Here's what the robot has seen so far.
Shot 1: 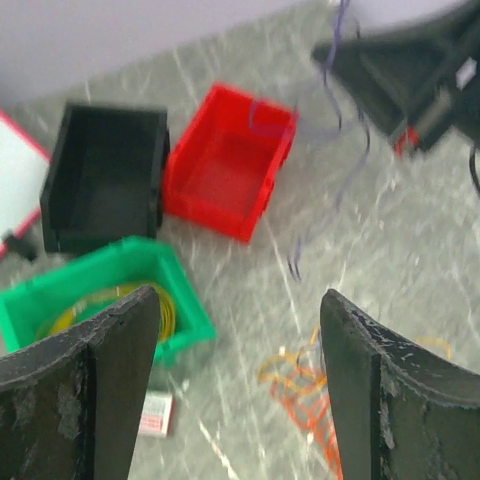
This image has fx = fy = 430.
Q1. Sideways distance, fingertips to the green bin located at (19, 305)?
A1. 22.2 centimetres to the left

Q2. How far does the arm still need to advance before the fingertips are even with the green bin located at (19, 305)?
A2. 12.9 centimetres

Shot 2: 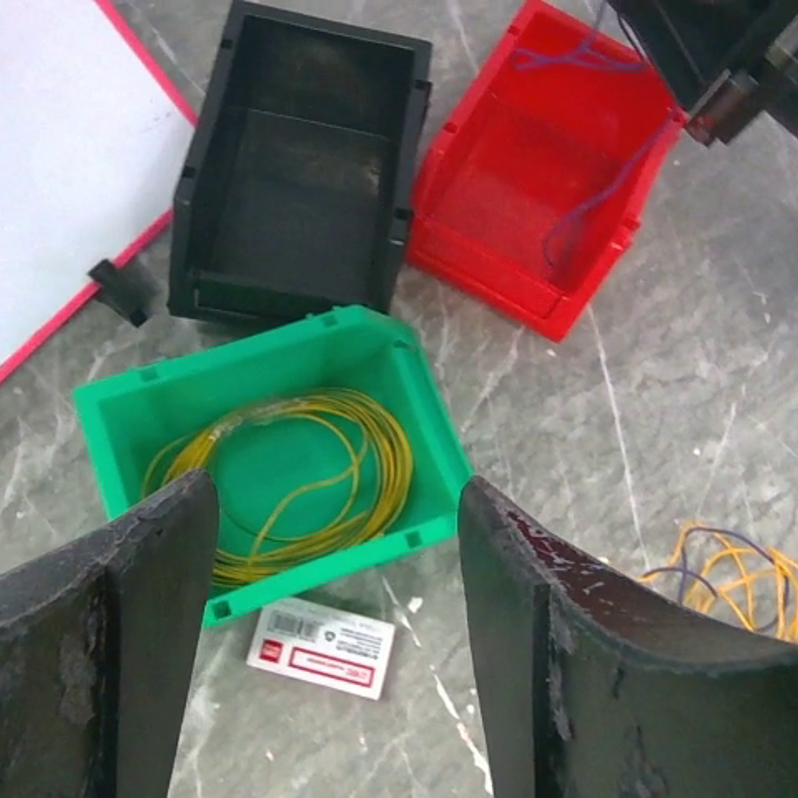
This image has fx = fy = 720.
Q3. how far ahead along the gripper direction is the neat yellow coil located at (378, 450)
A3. 15.1 centimetres

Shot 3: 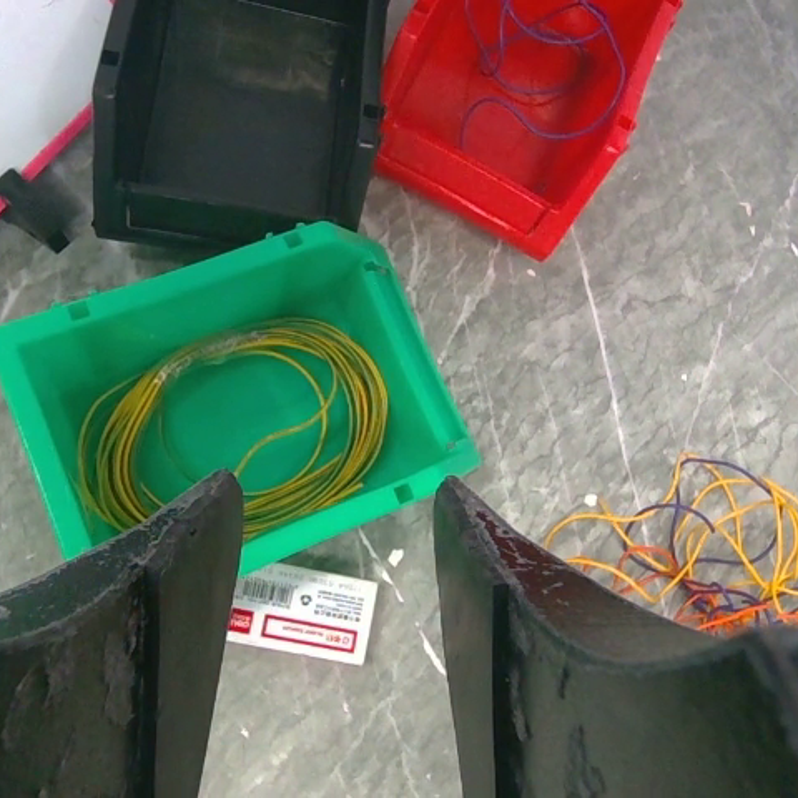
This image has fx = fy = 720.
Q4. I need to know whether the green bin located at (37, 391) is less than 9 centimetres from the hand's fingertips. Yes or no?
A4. No

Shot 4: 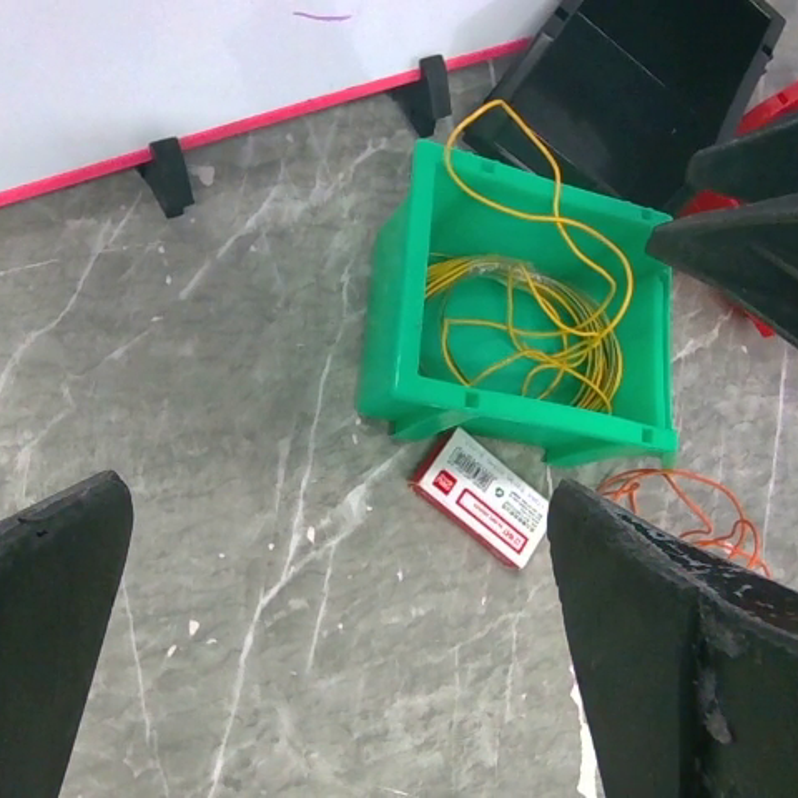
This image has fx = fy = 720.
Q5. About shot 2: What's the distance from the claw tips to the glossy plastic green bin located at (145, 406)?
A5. 22.0 centimetres

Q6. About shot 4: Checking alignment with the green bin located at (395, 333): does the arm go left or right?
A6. Right

